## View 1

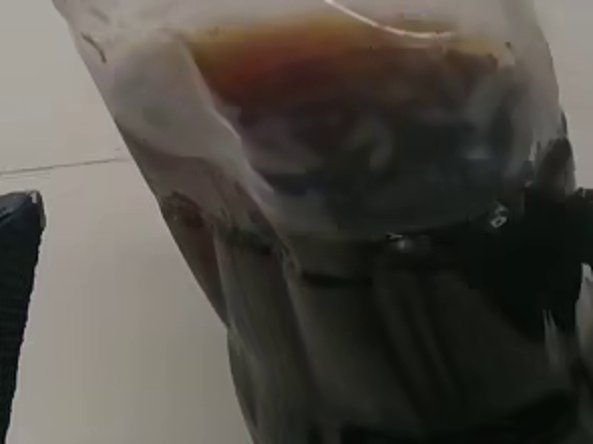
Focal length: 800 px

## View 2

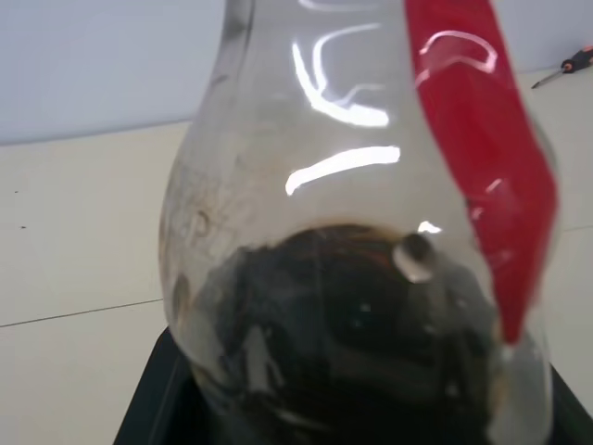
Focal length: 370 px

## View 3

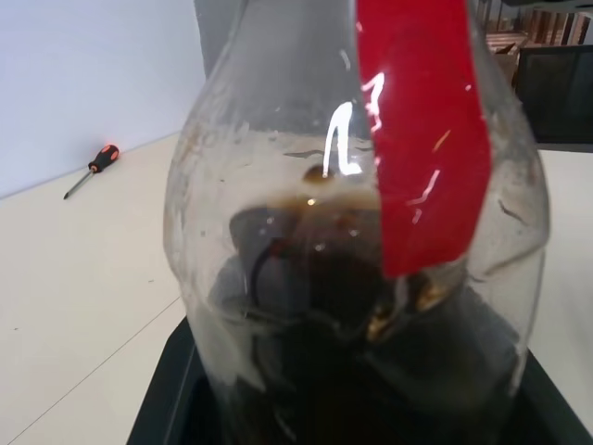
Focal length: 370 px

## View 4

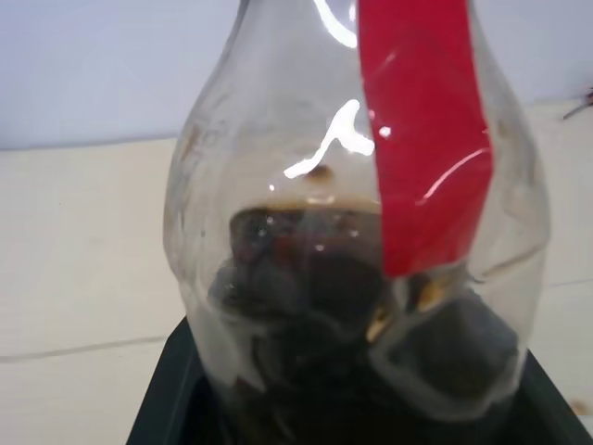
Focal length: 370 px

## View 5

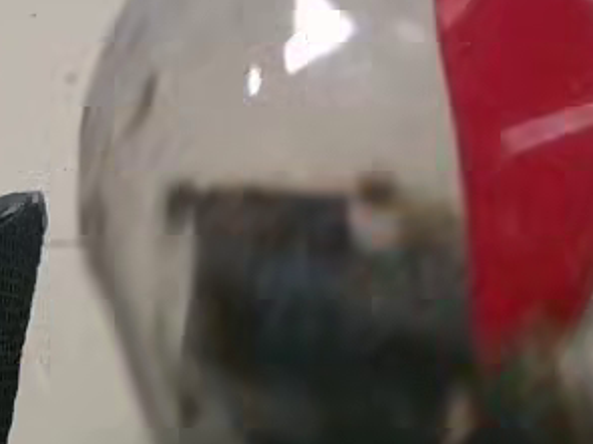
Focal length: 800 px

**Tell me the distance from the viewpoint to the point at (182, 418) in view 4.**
About 0.056 m

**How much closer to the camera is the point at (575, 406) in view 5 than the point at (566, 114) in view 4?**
0.431 m

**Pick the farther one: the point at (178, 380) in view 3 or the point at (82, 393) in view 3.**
The point at (82, 393) in view 3

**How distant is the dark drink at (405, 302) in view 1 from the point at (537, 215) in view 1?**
About 0.019 m

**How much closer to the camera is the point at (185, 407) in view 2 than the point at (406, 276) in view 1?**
0.027 m

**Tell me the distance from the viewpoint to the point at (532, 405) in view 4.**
About 0.063 m

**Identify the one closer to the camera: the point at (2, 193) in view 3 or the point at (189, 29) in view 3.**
The point at (2, 193) in view 3

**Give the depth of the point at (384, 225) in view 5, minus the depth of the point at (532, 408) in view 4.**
0.021 m

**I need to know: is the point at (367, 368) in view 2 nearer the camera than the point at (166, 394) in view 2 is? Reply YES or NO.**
NO

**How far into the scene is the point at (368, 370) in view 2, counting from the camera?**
About 0.095 m

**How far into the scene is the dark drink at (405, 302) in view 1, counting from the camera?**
About 0.093 m

